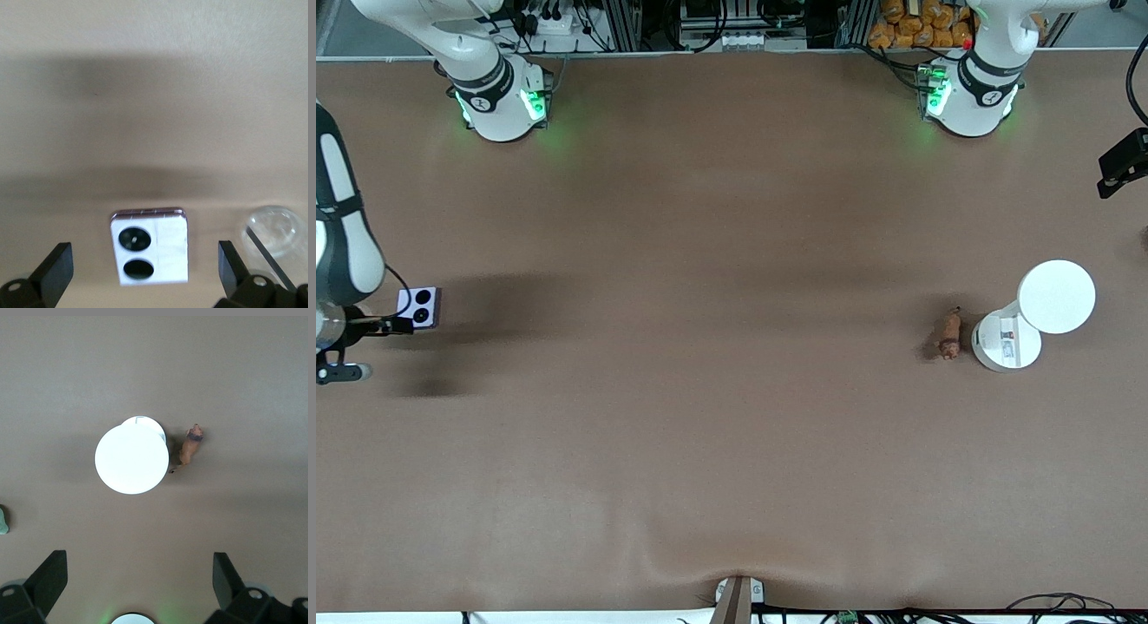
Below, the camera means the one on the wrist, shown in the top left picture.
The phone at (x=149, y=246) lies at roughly 24.6 cm from the camera.
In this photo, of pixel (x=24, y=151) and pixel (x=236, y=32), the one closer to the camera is pixel (x=236, y=32).
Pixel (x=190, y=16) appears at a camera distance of 18.2 cm.
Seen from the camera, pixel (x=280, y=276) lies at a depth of 19.8 cm.
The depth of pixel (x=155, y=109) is 20.8 cm.
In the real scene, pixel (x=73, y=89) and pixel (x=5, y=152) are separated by 8.7 cm, point to point.
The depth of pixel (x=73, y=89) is 20.3 cm.
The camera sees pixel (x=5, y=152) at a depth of 22.5 cm.
